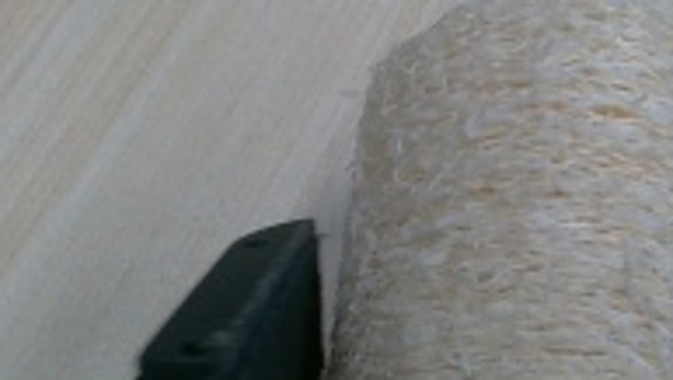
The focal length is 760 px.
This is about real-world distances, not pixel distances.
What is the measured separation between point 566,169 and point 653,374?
2.1 cm

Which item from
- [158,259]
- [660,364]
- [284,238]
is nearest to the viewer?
[660,364]

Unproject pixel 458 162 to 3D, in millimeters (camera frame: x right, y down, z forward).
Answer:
(13, -3, 77)

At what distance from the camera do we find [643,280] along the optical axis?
0.07 meters

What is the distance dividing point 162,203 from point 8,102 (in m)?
0.04

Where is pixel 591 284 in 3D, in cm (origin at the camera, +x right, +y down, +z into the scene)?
(2.3, 0.9, 6.7)

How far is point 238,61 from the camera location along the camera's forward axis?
0.14 m

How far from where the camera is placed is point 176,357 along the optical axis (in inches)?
2.62

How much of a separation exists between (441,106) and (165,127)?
0.228ft

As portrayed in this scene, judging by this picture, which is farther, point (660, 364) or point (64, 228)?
point (64, 228)

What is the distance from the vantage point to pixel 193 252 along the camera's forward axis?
126mm

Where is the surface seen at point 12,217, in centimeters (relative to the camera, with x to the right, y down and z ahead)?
(-5.1, 0.5, 13.3)

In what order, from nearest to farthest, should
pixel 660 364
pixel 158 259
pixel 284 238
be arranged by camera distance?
pixel 660 364 → pixel 284 238 → pixel 158 259

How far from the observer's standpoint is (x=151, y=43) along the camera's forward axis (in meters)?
0.15

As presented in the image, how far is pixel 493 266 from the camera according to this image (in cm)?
7.0

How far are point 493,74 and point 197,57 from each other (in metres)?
0.08

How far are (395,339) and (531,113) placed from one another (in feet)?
0.09

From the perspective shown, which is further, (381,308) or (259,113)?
(259,113)

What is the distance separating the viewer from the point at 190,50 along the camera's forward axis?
0.15 m

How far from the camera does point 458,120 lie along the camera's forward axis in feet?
0.26

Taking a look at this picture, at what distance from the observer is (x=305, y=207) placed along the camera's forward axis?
0.13 m

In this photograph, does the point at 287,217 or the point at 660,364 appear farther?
the point at 287,217

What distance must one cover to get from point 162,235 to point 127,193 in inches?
0.40
